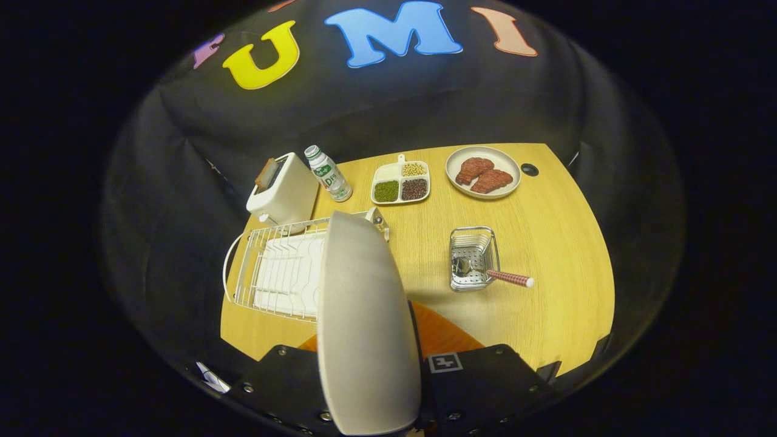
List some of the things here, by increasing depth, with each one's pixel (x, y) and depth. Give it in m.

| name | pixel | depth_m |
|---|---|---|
| metal wire basket | [478, 244] | 0.350 |
| white green bottle | [322, 166] | 0.442 |
| bread slice | [263, 181] | 0.442 |
| white dish rack | [279, 272] | 0.460 |
| white toaster | [290, 198] | 0.461 |
| white divided plate | [502, 161] | 0.476 |
| white divided plate | [393, 171] | 0.564 |

